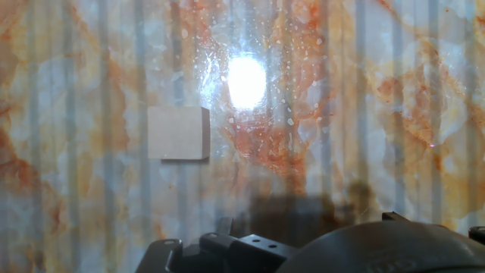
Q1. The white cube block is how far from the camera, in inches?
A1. approx. 14.5 inches

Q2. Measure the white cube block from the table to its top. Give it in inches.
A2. approx. 2.4 inches

